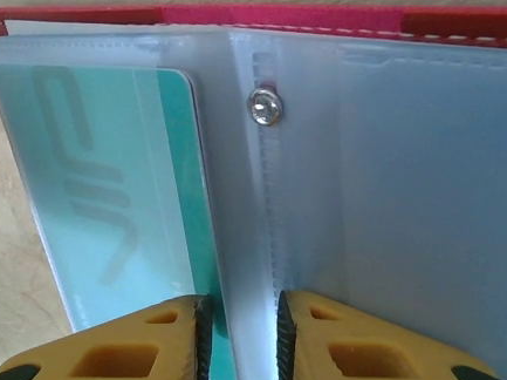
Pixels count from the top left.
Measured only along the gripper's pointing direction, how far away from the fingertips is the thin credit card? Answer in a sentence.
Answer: In the pointing direction, the distance still to close between the jaws and the thin credit card is 1.3 centimetres.
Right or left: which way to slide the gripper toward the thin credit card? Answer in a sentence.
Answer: For alignment with the thin credit card, the direction of travel is left.
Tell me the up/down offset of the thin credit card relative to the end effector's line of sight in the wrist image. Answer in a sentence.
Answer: Looking through the wrist camera, the vertical separation between the gripper's forward line and the thin credit card is 3.3 centimetres up.
